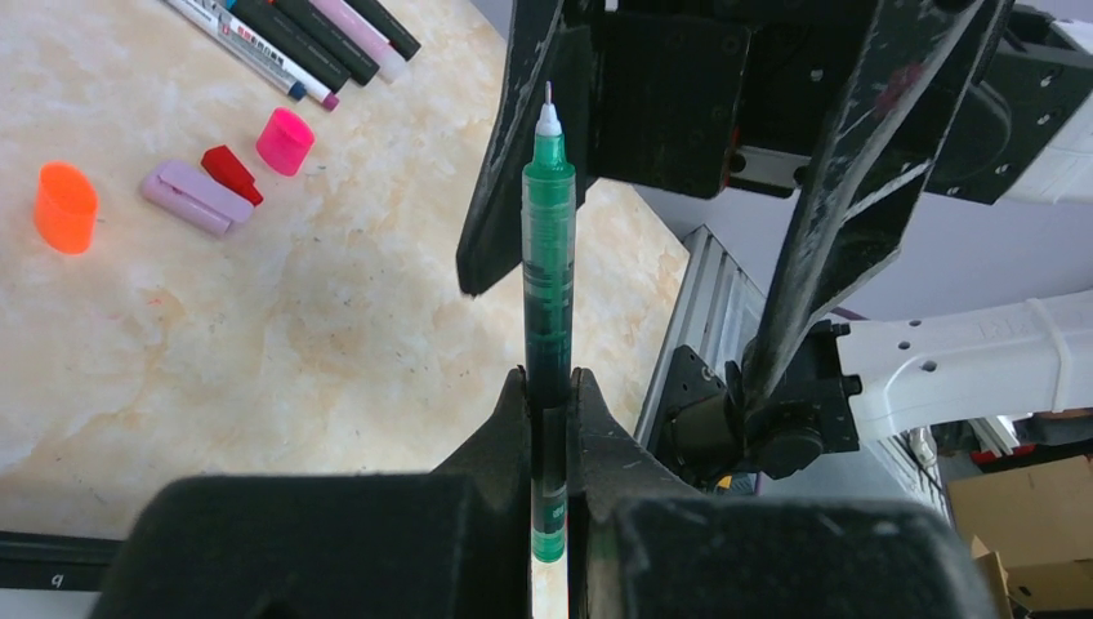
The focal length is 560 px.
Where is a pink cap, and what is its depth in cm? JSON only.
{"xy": [286, 141], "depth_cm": 30.6}
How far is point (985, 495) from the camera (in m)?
2.79
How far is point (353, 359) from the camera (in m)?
0.31
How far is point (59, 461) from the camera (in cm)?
20.8
